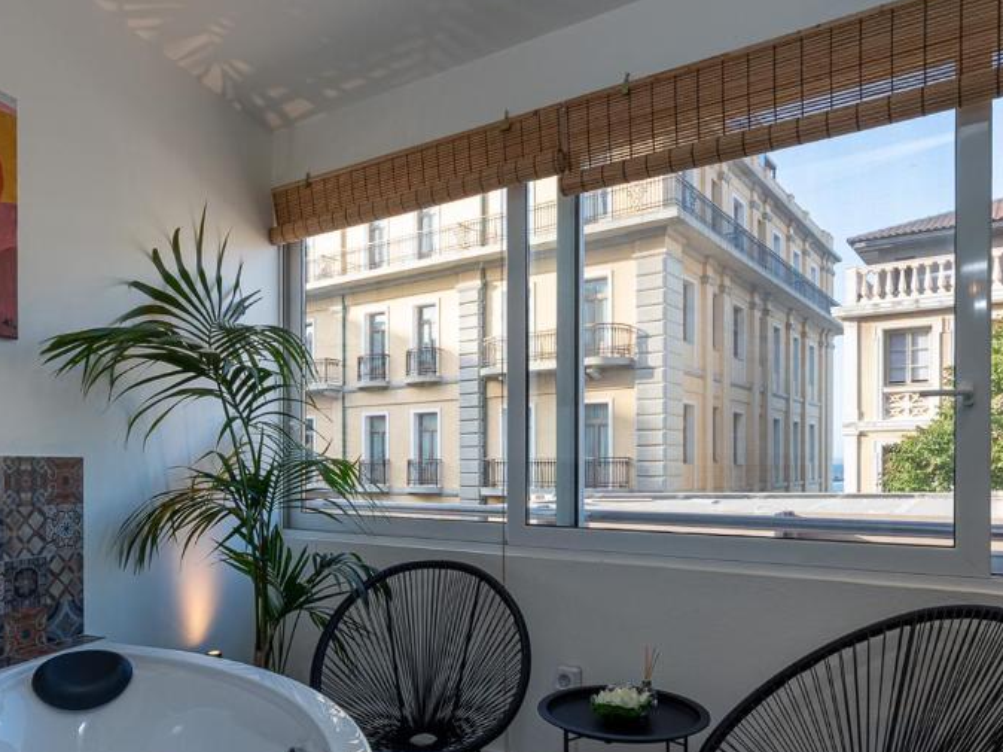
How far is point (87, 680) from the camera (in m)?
2.06
